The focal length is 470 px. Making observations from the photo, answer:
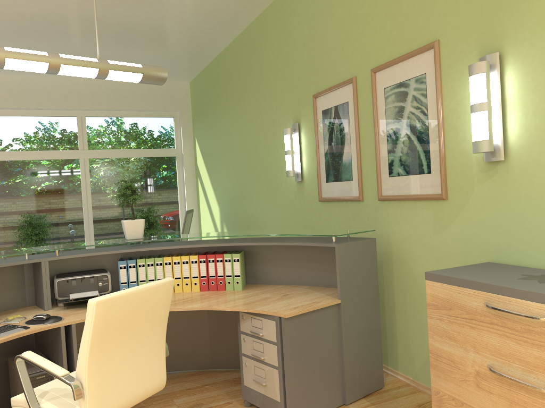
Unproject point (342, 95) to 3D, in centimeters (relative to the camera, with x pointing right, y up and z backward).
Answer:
(59, 91, -396)

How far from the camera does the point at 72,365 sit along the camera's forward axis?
3.01m

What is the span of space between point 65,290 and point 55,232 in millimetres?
4740

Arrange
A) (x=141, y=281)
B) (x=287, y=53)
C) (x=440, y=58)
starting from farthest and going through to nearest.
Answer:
(x=287, y=53) → (x=141, y=281) → (x=440, y=58)

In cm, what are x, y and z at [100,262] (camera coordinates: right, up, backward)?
(-137, -46, -376)

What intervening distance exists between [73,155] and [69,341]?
5.41m

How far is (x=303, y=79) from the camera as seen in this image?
180 inches

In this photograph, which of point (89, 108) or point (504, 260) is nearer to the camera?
point (504, 260)

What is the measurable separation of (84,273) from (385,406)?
2.32 metres

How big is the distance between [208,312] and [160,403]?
2.66 feet

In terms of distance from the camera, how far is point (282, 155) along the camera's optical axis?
5.12 metres

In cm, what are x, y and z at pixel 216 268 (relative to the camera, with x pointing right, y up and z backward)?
(-43, -49, -363)

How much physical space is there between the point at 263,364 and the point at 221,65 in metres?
4.88

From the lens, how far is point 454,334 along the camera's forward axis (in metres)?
2.33

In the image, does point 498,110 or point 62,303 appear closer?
point 498,110

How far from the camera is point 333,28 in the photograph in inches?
159

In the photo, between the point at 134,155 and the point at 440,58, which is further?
the point at 134,155

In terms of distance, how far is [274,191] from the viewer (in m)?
5.36

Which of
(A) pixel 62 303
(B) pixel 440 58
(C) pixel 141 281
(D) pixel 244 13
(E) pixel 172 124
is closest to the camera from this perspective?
(B) pixel 440 58

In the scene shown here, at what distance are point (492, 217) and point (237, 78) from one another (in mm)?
4323

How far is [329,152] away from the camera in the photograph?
13.8 feet

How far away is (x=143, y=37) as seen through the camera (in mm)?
5955

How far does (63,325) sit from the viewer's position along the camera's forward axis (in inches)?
115
